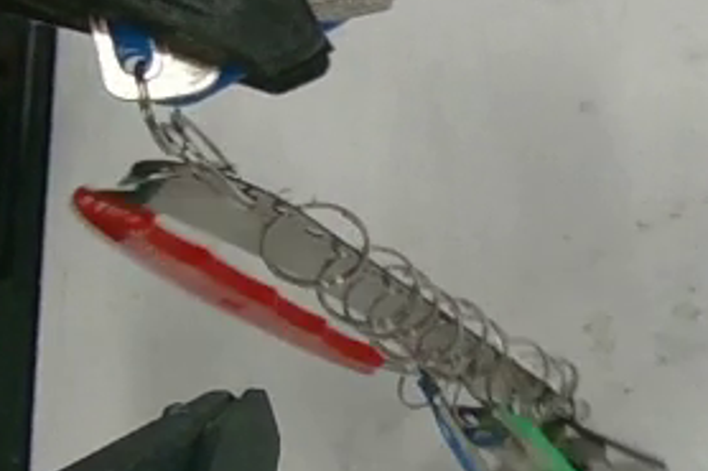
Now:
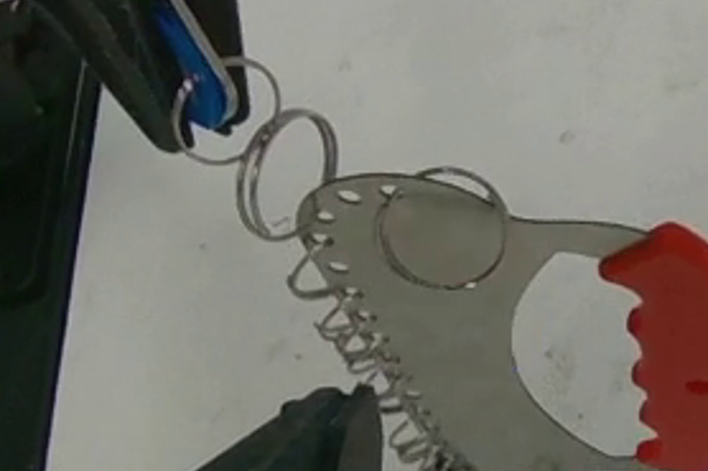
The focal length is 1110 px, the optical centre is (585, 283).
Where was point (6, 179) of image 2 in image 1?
out of view
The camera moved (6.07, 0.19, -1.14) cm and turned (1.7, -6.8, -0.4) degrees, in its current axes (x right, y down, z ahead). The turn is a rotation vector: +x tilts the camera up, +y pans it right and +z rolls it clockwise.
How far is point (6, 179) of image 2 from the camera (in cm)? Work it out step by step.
Same point in image 1: out of view, so can't triangulate
Estimated depth ≈ 53.6 cm
